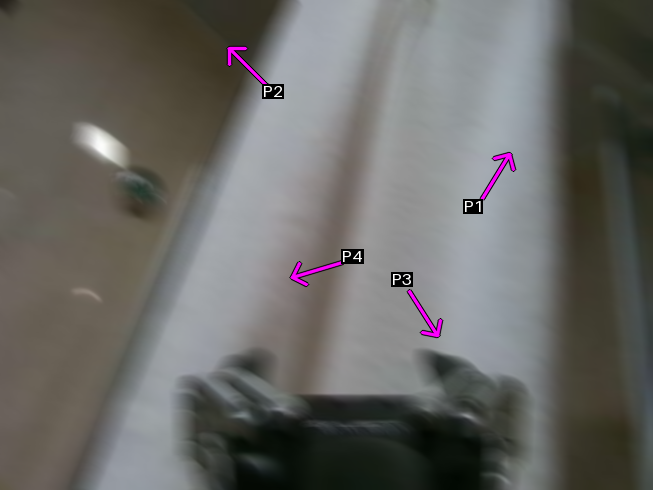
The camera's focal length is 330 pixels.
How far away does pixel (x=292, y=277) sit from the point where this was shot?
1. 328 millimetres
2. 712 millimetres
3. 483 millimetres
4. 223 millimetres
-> 4
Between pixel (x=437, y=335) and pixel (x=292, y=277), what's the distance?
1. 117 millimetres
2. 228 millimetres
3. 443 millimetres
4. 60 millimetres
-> 1
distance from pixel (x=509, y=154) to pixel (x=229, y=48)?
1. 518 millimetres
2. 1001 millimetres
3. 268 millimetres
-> 2
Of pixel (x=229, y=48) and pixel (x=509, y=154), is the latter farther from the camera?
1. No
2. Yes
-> 1
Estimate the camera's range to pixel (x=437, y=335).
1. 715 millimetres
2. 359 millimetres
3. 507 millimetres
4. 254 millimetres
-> 4
